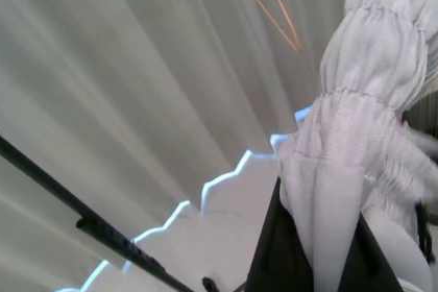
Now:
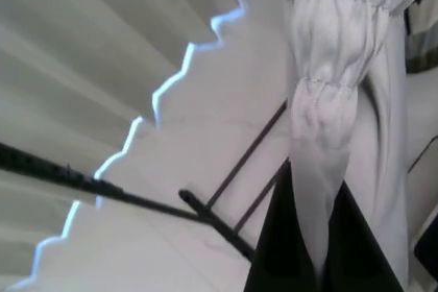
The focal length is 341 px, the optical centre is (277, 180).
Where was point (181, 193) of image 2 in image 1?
[205, 280]
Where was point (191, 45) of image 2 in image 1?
[248, 152]
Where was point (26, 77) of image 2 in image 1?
[114, 151]
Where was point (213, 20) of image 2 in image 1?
[273, 136]
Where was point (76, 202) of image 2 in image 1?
[105, 261]
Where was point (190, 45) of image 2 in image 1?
[247, 152]
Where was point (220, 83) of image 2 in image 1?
[265, 190]
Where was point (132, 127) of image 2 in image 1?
[178, 208]
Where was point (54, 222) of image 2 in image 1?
[79, 275]
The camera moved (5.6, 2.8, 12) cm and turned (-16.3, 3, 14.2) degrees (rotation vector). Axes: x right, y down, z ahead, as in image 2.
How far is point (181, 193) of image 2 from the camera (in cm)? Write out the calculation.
In image 1: (205, 280)
Lens distortion: small
Corrected for the turn = (205, 280) rotated by (16.3, -3, -14.2) degrees = (204, 198)
Disparity in x = 204 - 181 = 23 px
Pixels from centre = 204 - 277 = -73 px
Depth = (focal length × move right - pixels from centre × move ahead) / disparity = (341 × 5.6 - (-73) × 12) / 23 = (1909.6 - (-876)) / 23 = 2785.6 / 23 = 121.1 cm
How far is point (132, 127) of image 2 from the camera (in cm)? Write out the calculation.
In image 1: (178, 208)
Lens distortion: small
Corrected for the turn = (178, 208) rotated by (16.3, -3, -14.2) degrees = (156, 137)
Disparity in x = 156 - 132 = 24 px
Pixels from centre = 156 - 277 = -121 px
Depth = (focal length × move right - pixels from centre × move ahead) / disparity = (341 × 5.6 - (-121) × 12) / 24 = (1909.6 - (-1452)) / 24 = 3361.6 / 24 = 140.1 cm
